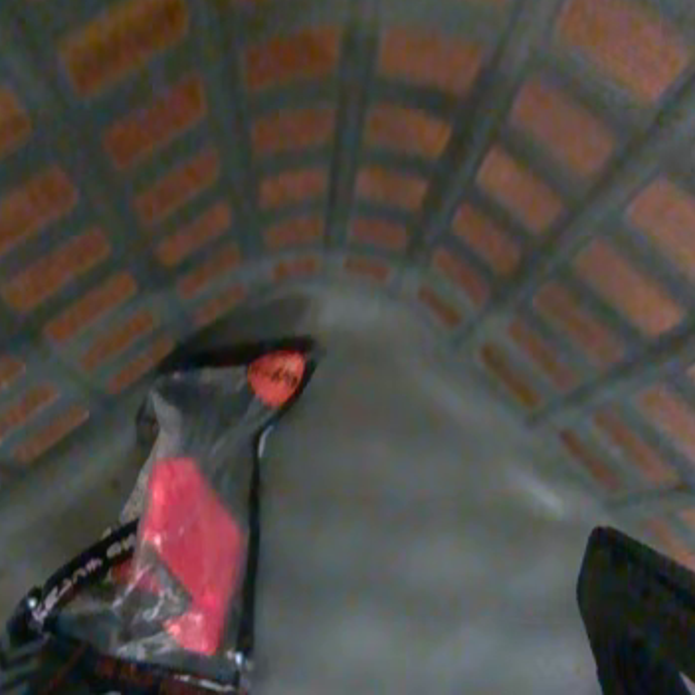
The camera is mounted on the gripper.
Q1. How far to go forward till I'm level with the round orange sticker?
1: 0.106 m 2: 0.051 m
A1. 1

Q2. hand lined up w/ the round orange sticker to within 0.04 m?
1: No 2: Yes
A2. 2

